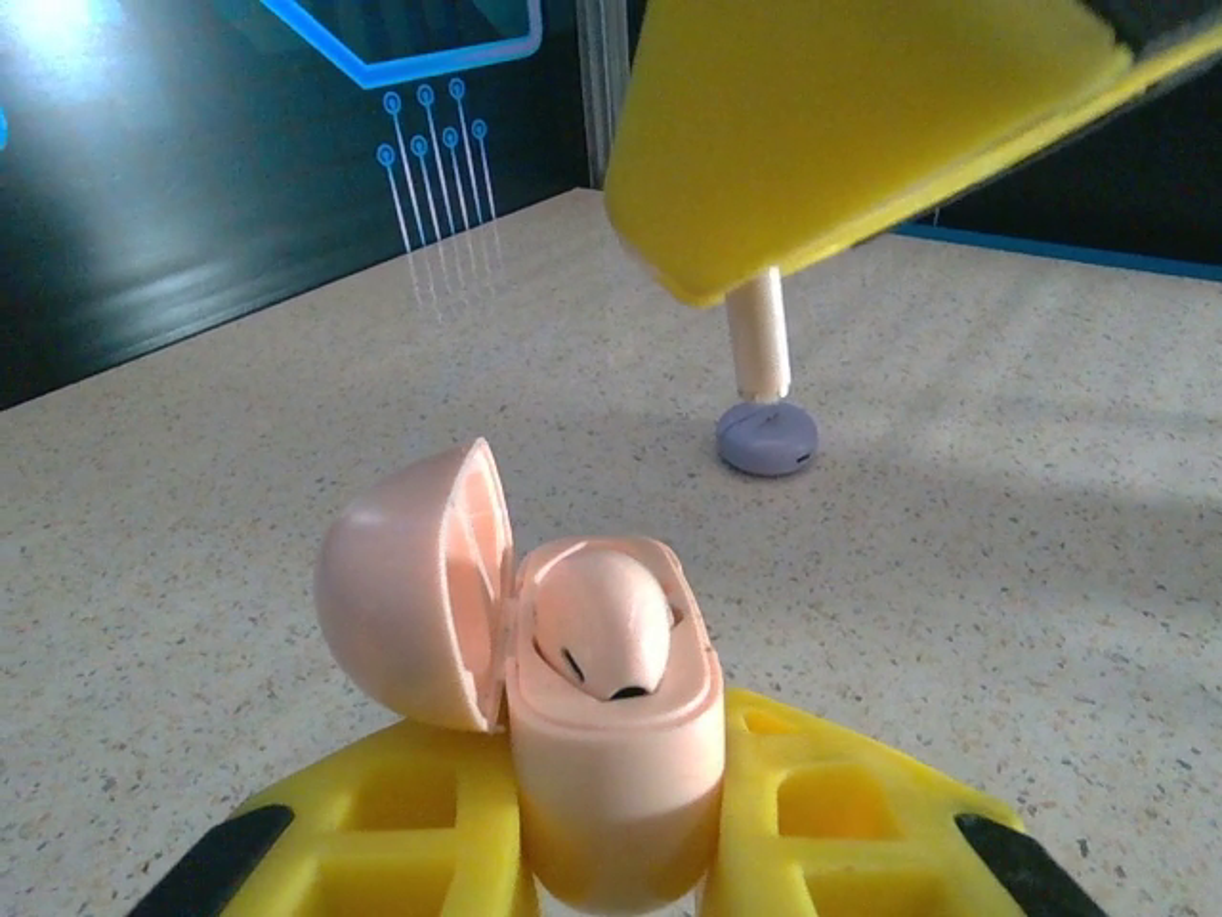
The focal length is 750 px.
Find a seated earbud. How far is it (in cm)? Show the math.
Position in the image: (600, 602)
Edge pixels: (603, 551), (603, 700)
Span in the image = 700 - 551 = 149 px
Actual span ≈ 1.4 cm
Distance = focal length · actual span / span in the image = 750 · 1.4 / 149 = 7.0 cm
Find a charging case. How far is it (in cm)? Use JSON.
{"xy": [426, 602], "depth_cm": 5.8}
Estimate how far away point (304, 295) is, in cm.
61.4
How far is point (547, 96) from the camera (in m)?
0.765
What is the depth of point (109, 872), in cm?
22.2
